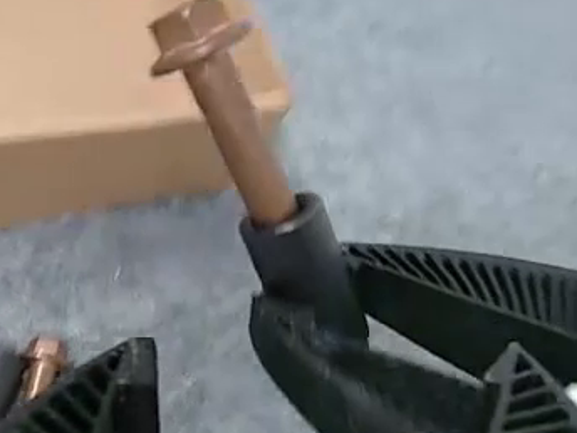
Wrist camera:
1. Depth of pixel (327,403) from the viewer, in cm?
14.8 centimetres from the camera.
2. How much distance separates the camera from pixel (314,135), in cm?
41.7 centimetres.
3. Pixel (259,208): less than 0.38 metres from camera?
Yes.
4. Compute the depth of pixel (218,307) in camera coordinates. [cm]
33.4 centimetres, roughly.
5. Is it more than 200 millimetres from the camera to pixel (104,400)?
No.
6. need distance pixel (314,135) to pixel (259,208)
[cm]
They're about 26.6 centimetres apart.
